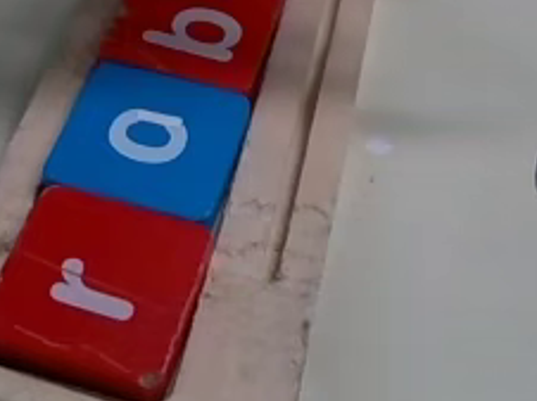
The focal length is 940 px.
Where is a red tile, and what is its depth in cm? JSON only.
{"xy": [93, 297], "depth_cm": 15.2}
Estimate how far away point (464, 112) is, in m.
0.192
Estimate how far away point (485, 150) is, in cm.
18.6
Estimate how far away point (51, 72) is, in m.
0.193
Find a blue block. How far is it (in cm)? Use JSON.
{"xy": [150, 141], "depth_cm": 17.4}
